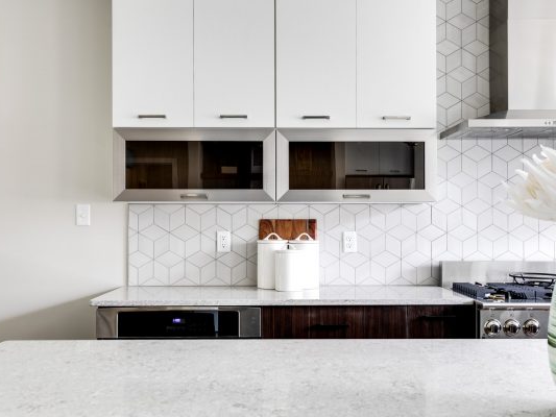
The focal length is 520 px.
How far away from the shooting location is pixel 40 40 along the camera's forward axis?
2963 millimetres

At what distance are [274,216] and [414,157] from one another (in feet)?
2.78

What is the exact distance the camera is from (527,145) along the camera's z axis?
2.99 metres

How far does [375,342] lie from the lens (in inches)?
52.3

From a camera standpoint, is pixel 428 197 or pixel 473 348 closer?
pixel 473 348

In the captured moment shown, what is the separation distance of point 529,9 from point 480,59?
0.36m

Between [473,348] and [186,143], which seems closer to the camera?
[473,348]

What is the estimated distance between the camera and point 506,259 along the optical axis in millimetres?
2964

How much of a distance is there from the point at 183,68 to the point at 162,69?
103 mm

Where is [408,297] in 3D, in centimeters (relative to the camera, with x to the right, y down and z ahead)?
(62, 42, 246)

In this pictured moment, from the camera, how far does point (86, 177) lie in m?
2.96

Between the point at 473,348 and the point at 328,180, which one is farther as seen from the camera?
the point at 328,180

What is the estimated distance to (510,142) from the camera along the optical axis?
299 centimetres

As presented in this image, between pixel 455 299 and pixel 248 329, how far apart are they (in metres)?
0.96

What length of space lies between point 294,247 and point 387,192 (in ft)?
1.83

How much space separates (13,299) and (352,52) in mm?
2295

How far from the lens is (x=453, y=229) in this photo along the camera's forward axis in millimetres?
2985

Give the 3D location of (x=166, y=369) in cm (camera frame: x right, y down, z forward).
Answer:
(-23, 33, 109)

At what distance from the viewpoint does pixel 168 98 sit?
2591 millimetres

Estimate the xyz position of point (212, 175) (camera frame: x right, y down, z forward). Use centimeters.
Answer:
(-33, -17, 264)

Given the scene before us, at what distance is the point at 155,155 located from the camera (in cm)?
265
